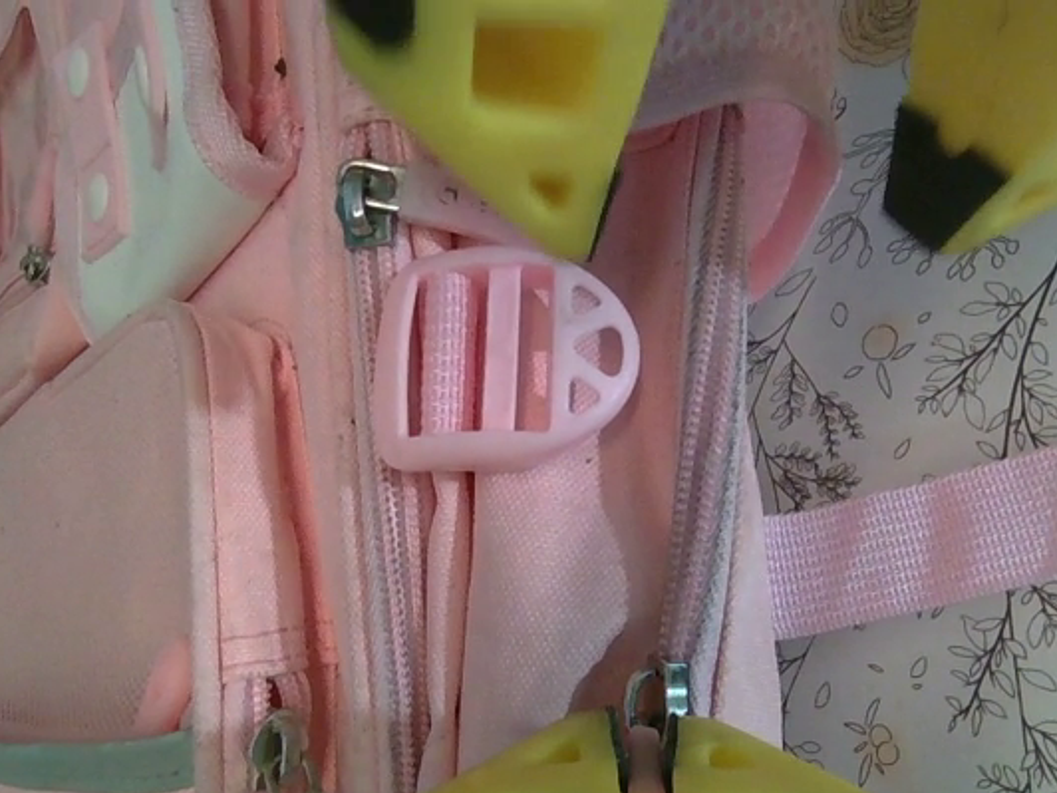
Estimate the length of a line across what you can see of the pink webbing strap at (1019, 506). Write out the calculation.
Physical span: about 2.6 cm
Endpoints: (1006, 461), (1040, 579)
Span in pixels = sqrt((1040 - 1006)^2 + (579 - 461)^2) = 123 px
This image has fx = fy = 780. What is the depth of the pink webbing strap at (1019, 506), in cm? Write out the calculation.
Depth = focal length * physical span / span in pixels = 780 * 2.6 / 123 = 16.5 cm
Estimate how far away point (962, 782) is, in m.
0.161
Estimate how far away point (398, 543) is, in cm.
11.9
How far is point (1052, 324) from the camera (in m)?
0.168
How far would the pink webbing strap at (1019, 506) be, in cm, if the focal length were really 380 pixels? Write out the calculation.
Depth = focal length * physical span / span in pixels = 380 * 2.6 / 123 = 8.0 cm
